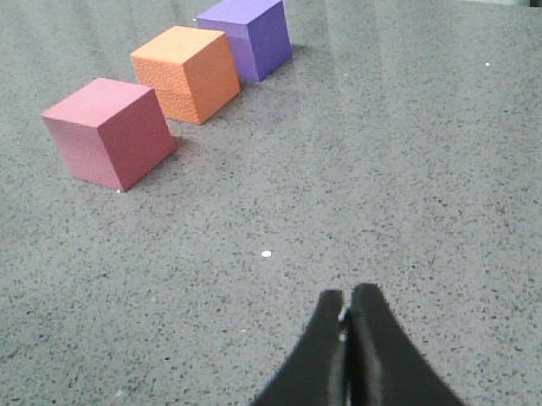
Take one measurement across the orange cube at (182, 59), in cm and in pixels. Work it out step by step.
Real size ≈ 8.5 cm
Opposite edges: (164, 32), (217, 110)
Size in the image = √((217 − 164)² + (110 − 32)²) = 94 px
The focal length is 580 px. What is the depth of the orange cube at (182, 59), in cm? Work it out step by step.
Depth = focal length × real size ÷ size in the image = 580 × 8.5 ÷ 94 = 52.4 cm
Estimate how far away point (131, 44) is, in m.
0.67
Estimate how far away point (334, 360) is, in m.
0.09
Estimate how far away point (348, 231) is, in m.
0.38
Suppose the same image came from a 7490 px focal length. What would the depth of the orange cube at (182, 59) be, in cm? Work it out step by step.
Depth = focal length × real size ÷ size in the image = 7490 × 8.5 ÷ 94 = 677.3 cm
